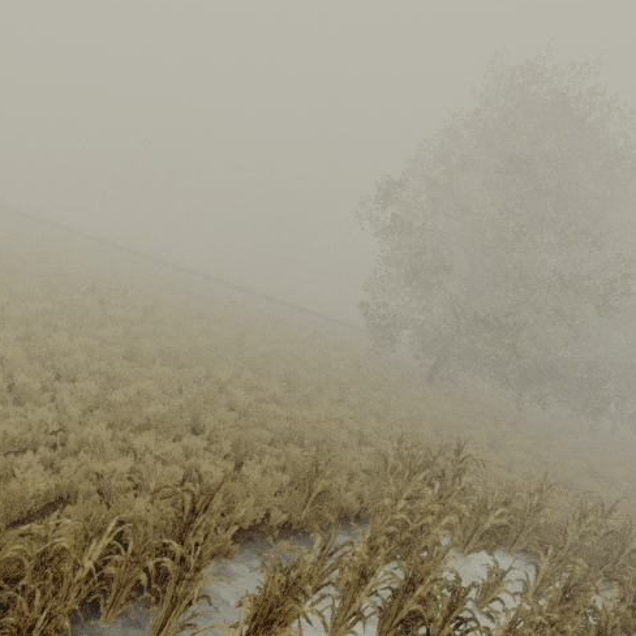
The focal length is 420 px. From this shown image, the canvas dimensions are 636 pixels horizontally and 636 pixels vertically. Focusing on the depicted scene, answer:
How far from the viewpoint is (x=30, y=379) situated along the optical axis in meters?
7.84

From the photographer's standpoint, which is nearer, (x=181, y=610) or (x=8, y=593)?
(x=8, y=593)

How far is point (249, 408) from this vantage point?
11291 millimetres

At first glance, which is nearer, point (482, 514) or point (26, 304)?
point (482, 514)

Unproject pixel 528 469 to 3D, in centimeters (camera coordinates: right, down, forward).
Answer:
(740, 537, 1517)

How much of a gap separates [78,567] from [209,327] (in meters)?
13.7

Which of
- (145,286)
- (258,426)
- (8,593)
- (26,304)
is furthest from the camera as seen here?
(145,286)

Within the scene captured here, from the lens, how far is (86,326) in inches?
508

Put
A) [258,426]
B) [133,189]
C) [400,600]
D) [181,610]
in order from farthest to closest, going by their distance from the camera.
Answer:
[133,189] > [258,426] > [400,600] > [181,610]

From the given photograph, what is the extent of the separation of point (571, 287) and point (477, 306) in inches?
252

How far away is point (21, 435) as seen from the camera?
22.0 feet

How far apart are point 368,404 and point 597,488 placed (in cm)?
878

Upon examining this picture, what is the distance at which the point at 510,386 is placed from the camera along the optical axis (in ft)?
79.2

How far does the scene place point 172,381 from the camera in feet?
35.8

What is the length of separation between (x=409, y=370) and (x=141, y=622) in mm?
24332

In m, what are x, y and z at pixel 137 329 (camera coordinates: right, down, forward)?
(-6.48, 0.40, 14.62)

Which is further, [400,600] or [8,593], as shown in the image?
[400,600]

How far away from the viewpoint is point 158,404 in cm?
881

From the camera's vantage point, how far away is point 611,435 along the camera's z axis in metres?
32.4

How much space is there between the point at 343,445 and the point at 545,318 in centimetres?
1343

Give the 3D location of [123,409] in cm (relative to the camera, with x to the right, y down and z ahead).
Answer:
(-389, 183, 812)
